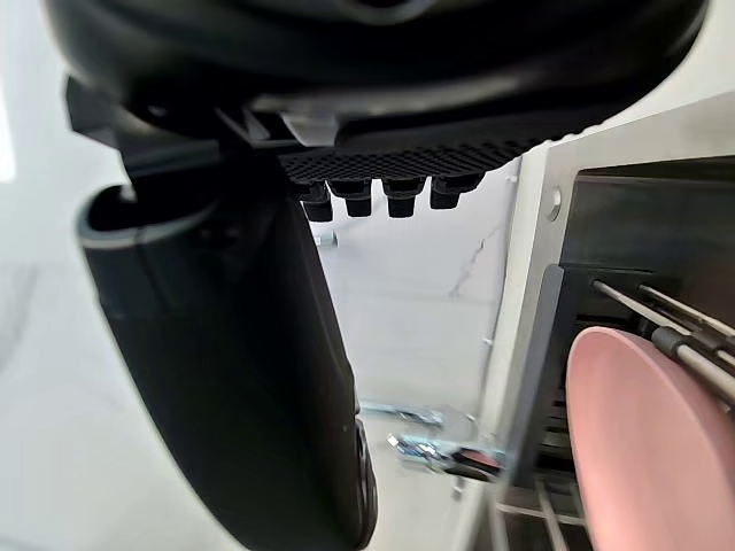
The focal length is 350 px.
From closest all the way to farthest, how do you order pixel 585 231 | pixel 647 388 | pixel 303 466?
pixel 303 466 < pixel 647 388 < pixel 585 231

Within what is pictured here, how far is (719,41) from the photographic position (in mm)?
145

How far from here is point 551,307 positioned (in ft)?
0.933

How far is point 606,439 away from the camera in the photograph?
252mm

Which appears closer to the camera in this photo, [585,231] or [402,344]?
[585,231]

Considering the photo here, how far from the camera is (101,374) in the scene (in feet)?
1.827

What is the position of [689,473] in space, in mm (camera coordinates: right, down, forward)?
(168, 103, 179)

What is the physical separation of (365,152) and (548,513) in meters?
0.389

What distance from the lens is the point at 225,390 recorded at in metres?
0.052

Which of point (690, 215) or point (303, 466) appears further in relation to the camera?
point (690, 215)

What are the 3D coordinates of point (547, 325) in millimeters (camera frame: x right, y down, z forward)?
(146, 38, 290)

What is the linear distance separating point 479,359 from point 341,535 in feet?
1.441

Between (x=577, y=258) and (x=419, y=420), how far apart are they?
13.63 inches

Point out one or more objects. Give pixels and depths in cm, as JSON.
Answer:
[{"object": "pink dish", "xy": [643, 437], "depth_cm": 21.6}]

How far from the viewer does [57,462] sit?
62.3 cm

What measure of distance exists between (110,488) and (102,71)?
2.727 ft

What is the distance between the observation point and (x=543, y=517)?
1.055 feet

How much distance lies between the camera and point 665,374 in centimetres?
16.4
